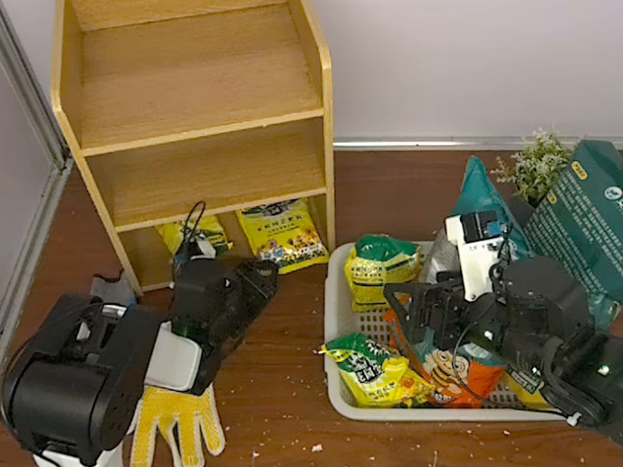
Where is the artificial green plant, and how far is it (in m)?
(533, 170), 0.968 m
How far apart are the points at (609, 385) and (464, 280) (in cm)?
17.7
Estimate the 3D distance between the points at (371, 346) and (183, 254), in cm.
30.3
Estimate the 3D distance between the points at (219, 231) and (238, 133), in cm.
27.6
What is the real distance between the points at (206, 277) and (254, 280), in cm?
11.2
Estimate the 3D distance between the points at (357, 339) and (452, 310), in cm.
20.1
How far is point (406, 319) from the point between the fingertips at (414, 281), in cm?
7.8
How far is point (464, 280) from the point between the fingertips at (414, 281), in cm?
10.1
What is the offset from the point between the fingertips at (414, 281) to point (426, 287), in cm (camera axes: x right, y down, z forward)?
-0.1, -0.5, -10.3
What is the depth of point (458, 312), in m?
0.683
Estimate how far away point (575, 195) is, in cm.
82.5
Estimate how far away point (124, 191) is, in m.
0.953
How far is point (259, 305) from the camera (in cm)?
91.3
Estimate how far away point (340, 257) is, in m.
0.951
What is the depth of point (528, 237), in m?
0.864
